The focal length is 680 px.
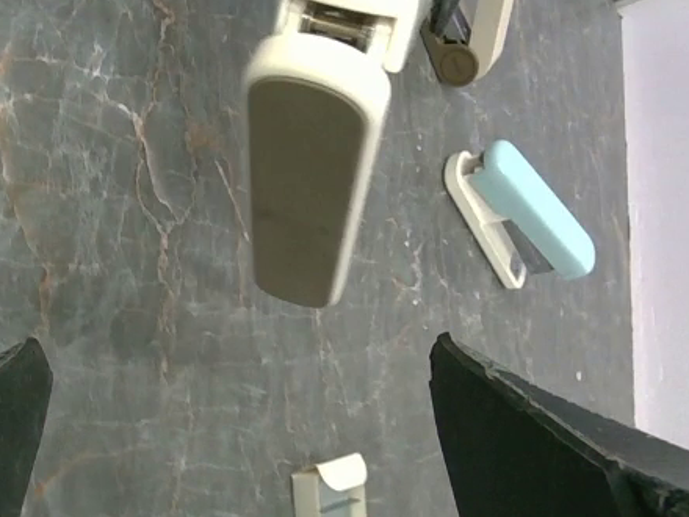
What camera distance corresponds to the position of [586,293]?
60.3 cm

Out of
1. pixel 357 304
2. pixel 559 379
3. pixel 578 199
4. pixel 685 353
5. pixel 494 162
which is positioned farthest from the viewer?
pixel 685 353

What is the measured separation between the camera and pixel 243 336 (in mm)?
257

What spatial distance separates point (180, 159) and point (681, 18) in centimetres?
76.8

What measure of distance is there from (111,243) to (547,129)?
0.45 meters

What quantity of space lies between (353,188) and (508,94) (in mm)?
398

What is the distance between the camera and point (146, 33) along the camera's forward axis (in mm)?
238

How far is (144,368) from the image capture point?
0.22 metres

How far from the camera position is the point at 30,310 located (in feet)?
0.61

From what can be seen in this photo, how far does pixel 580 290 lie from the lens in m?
0.59

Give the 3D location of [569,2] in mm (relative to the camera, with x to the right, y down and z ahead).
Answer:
(206, -240, 677)

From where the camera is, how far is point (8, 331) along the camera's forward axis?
17.9 cm

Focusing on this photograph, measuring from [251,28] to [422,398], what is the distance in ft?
0.66

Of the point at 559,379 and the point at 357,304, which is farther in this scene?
the point at 559,379

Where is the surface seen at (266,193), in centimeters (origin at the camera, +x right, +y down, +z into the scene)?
(-1.9, -1.5, 16.0)

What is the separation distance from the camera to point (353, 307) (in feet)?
1.05

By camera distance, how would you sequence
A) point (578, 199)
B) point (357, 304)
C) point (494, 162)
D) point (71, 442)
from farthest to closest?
point (578, 199), point (494, 162), point (357, 304), point (71, 442)

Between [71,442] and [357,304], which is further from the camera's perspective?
[357,304]

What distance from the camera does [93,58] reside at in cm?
21.7

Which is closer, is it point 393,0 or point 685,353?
point 393,0

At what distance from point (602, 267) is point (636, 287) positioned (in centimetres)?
11.1

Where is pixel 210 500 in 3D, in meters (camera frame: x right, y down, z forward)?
(-0.048, 0.086, 0.233)

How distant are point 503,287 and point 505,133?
0.12m
